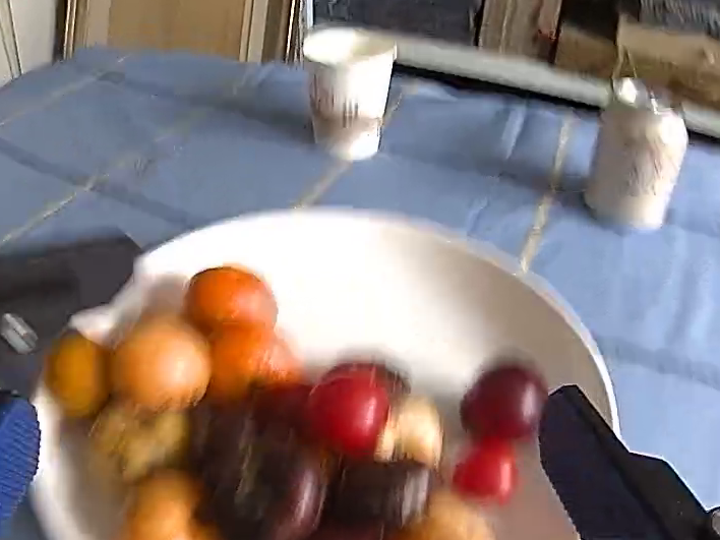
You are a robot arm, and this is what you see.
1. If I stand where the camera is, which way do I move my hand to go from the red fruit at (504, 404) to the red tomato at (347, 408), left or right?
Options: left | right
left
2. To switch this shot from landscape to portrait, suppose you rotate it a quarter turn to the left, counterclockwise. Would the red tomato at (347, 408) then sit above or below the red fruit at (504, 404)?
Options: below | above
below
